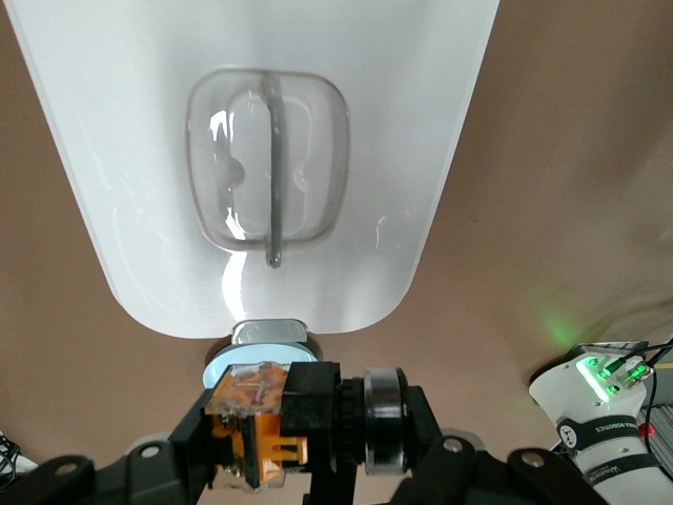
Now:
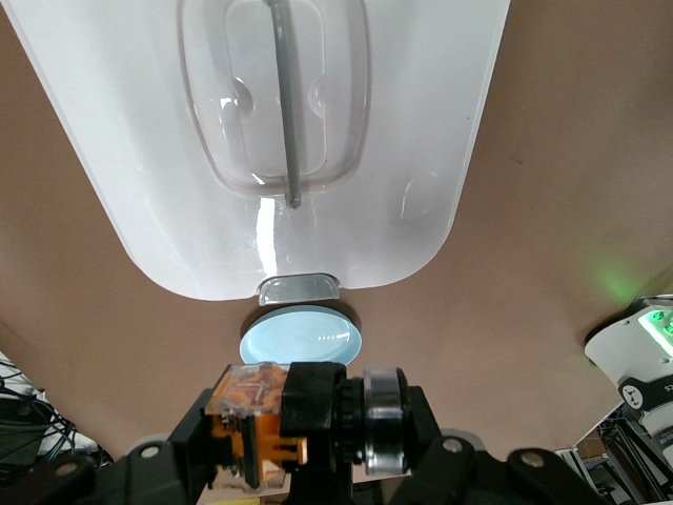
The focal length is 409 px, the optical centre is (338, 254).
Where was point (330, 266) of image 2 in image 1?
[300, 313]
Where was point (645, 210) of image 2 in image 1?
[583, 268]
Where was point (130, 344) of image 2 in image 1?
[92, 367]
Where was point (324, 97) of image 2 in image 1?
[307, 174]
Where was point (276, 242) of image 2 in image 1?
[253, 290]
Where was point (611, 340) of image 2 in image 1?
[552, 382]
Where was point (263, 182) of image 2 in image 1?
[247, 239]
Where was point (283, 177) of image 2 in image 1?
[265, 236]
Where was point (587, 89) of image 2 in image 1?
[535, 164]
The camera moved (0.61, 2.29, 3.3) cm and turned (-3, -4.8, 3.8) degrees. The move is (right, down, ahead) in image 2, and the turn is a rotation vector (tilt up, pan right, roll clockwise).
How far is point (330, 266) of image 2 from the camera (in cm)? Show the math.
Match in image 1: (300, 313)
Lens distortion: small
Without the rotation = (300, 313) rotated by (3, 4.8, -3.8) degrees = (338, 292)
Disparity in y = 292 − 266 = 26 px
Pixels from centre = 292 − 254 = 38 px
Depth = (focal length × move down − pixels from centre × move ahead) / disparity = (409 × 2.29 − 38 × 3.3) / 26 = (936.61 − 125.4) / 26 = 811.21 / 26 = 31.2 cm
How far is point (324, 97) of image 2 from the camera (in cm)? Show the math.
Match in image 1: (307, 174)
Lens distortion: small
Without the rotation = (307, 174) rotated by (3, 4.8, -3.8) degrees = (335, 153)
Disparity in y = 153 − 97 = 56 px
Pixels from centre = 153 − 254 = -101 px
Depth = (focal length × move down − pixels from centre × move ahead) / disparity = (409 × 2.29 − (-101) × 3.3) / 56 = (936.61 − (-333.3)) / 56 = 1269.91 / 56 = 22.7 cm
